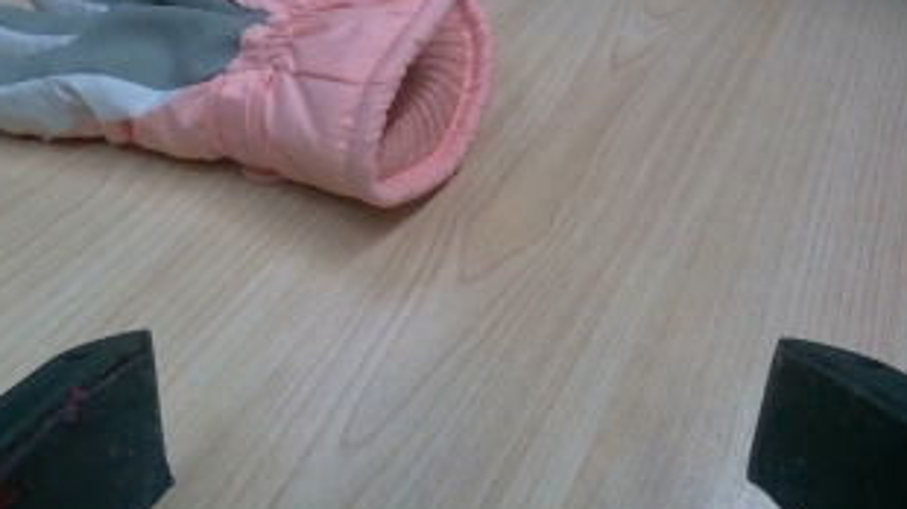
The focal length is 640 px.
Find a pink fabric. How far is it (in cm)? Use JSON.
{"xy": [343, 103], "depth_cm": 16.9}
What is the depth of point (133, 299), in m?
0.18
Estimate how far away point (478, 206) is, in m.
0.20
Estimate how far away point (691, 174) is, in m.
0.20
